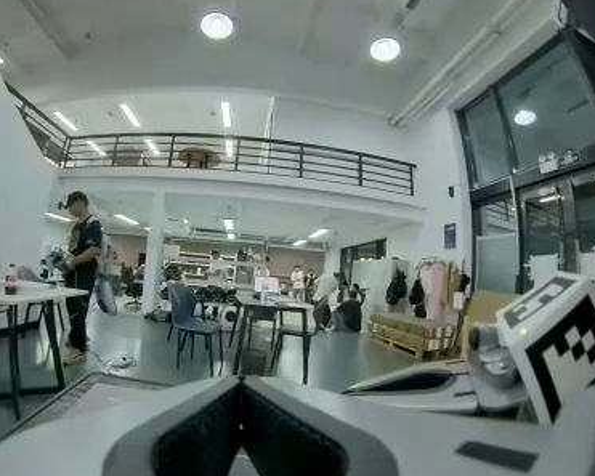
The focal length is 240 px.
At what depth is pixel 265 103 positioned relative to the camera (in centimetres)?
594.7

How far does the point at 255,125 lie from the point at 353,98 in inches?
117.20

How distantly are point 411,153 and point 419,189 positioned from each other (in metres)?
0.969

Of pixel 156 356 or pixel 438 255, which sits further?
pixel 438 255

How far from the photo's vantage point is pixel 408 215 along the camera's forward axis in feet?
16.651

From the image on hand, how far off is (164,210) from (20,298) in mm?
3558

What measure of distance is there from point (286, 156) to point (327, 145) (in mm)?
980

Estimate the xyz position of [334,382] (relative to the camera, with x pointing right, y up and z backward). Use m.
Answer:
(0.428, -1.428, -2.242)

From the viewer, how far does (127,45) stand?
3.847m

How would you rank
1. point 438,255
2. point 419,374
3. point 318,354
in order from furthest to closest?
point 438,255 → point 318,354 → point 419,374

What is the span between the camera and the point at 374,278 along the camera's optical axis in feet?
19.251

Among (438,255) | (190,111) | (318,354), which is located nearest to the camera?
(318,354)

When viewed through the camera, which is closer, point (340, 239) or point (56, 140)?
point (56, 140)

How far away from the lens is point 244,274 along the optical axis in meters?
4.511

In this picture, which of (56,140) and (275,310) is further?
(56,140)

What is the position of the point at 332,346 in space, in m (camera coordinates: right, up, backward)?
(0.596, -1.660, -3.595)

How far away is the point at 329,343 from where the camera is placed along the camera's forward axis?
3.727m

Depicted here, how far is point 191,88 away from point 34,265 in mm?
4635

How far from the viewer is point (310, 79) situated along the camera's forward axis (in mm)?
4992

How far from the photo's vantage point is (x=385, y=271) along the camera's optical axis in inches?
216.60

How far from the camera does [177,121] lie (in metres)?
6.383

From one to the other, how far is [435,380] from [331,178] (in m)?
5.146

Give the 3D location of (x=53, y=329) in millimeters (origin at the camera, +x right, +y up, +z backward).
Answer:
(-1493, -562, -955)
